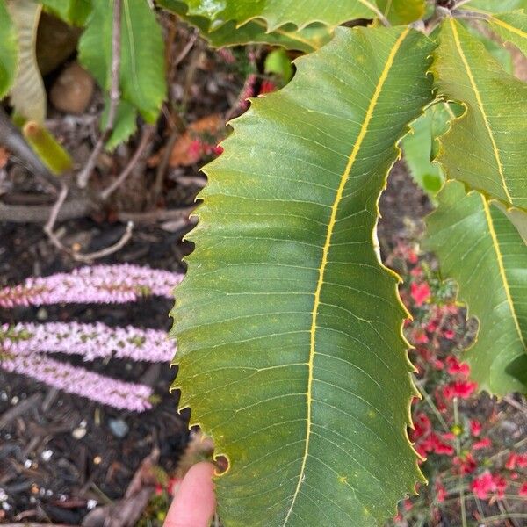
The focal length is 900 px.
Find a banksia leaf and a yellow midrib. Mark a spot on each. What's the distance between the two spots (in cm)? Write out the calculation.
Banksia leaf: at (306, 295), depth ≈ 33.2 cm
Yellow midrib: at (325, 256), depth ≈ 33.2 cm
Gap in the image plane ≈ 1.6 cm
Depth gap = 33.2 - 33.2 = 0.0 cm
Straight-line distance = √(gap in the image plane² + depth gap²) = √(1.6² + 0.0²) = 1.6 cm
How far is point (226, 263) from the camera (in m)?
0.333
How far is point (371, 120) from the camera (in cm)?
34.9
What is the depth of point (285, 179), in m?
0.338
